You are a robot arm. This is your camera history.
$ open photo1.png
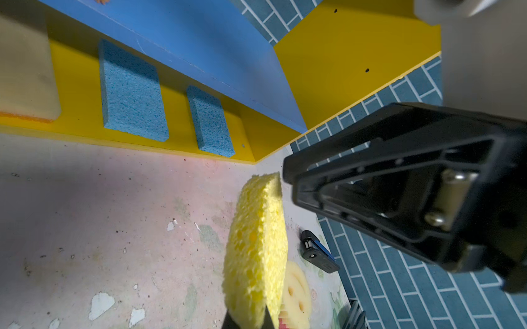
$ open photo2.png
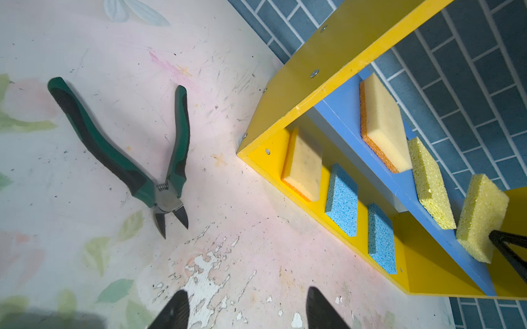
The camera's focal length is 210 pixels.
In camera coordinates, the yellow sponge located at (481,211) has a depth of 14 inches.
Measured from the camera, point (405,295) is 20 inches away.
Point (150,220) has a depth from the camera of 8 inches.
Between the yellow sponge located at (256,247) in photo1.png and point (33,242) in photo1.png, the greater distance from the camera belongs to point (33,242) in photo1.png.
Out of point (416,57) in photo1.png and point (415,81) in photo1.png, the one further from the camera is point (415,81) in photo1.png.
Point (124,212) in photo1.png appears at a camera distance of 9 inches.
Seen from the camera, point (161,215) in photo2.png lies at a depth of 8 inches.
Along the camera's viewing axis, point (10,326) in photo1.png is 5 inches out.
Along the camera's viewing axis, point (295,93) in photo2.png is 10 inches out.
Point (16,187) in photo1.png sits 6 inches from the camera.
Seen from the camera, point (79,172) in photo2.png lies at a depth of 7 inches.
